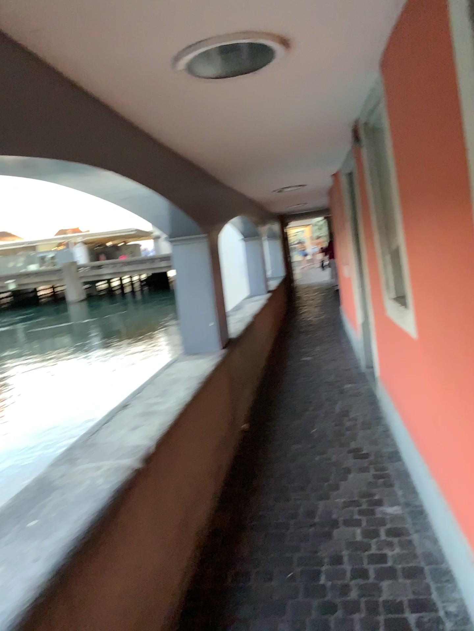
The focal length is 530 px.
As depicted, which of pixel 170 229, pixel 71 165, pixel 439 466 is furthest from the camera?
pixel 170 229

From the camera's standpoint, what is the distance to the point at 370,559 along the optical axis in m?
2.25

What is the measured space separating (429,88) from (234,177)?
10.1 feet

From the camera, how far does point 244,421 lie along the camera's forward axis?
418 centimetres

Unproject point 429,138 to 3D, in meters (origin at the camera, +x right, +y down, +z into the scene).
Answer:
(0.53, -0.46, 1.43)

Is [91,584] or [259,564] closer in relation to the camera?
[91,584]

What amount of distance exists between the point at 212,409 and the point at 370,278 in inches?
50.3

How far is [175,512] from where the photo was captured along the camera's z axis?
2.35 meters

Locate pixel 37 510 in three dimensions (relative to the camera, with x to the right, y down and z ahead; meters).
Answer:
(-0.63, 0.64, 1.68)

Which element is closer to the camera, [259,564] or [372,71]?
[372,71]

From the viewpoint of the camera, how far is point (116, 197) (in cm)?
262

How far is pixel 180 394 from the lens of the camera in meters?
2.88

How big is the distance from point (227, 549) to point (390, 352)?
1289 mm

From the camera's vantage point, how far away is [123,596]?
1718 millimetres

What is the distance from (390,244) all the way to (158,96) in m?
1.18

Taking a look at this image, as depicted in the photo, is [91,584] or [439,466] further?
[439,466]

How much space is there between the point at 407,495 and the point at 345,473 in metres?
0.48

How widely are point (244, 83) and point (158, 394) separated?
5.37 feet

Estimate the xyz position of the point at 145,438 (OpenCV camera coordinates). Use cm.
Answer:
(-39, 56, 225)

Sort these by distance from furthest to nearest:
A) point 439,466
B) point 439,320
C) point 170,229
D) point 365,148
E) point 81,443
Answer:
point 170,229
point 365,148
point 81,443
point 439,466
point 439,320

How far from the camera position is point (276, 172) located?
4422 millimetres

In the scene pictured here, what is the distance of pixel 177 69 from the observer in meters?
1.77

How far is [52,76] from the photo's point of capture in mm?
1657
